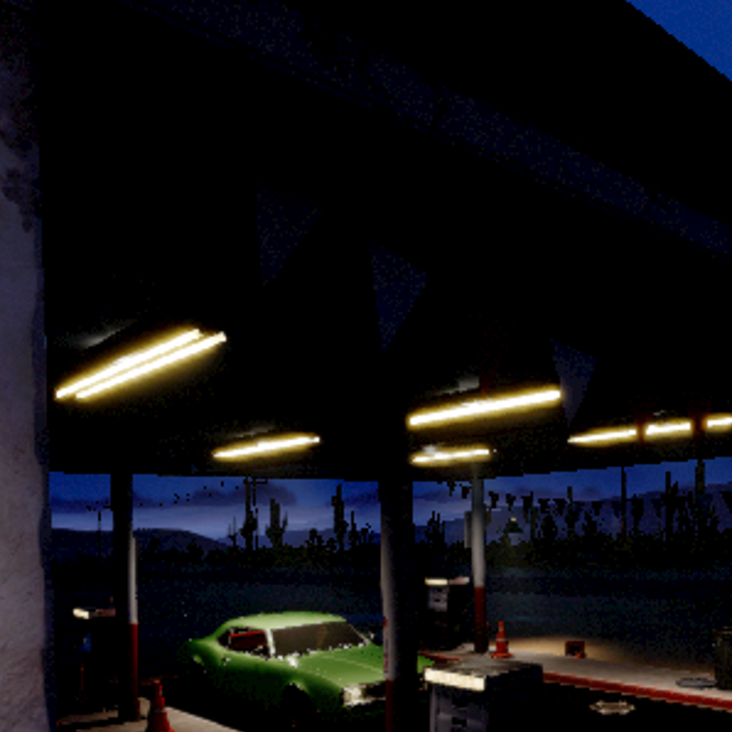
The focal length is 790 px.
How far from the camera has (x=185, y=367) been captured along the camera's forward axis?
7.39m

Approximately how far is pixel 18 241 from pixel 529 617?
21.6 metres

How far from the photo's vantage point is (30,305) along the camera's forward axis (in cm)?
179

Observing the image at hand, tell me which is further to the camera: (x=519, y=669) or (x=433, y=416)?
(x=433, y=416)

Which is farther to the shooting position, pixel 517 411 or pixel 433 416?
pixel 517 411

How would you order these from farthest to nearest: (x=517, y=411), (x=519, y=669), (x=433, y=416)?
(x=517, y=411)
(x=433, y=416)
(x=519, y=669)

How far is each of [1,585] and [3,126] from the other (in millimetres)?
939

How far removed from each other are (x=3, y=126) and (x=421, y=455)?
1326cm

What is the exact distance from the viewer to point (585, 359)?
3514mm

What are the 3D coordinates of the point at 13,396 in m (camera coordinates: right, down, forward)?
(-0.71, 0.09, 1.73)

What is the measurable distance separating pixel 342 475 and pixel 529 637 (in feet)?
19.5

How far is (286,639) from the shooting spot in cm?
1120

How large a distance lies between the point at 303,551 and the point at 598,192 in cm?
7679

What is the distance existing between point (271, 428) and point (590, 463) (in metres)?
7.93

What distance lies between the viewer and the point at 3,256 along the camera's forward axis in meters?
1.78

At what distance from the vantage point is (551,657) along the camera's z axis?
14.3 meters

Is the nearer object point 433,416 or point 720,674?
point 433,416

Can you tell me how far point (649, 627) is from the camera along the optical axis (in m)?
17.8

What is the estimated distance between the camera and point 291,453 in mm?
14715

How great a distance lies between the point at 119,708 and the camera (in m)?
10.7

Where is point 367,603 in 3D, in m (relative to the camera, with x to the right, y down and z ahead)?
(0.11, 9.09, 28.76)

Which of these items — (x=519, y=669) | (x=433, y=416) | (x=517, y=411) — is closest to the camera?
(x=519, y=669)

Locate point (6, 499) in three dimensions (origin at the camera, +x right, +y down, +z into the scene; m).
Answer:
(-0.72, 0.29, 1.67)
